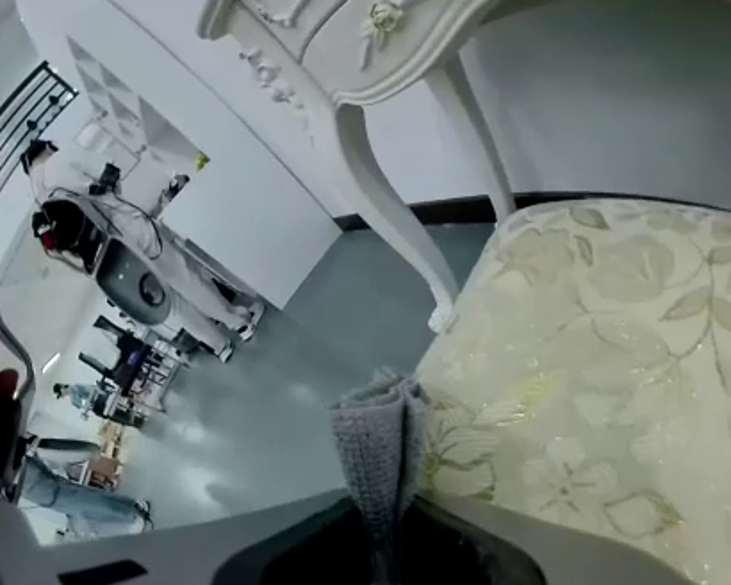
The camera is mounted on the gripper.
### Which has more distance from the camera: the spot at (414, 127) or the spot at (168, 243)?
spot at (168, 243)

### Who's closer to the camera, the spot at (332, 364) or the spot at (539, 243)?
spot at (539, 243)

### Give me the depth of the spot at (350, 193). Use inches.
17.0

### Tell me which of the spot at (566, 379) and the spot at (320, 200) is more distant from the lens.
spot at (320, 200)

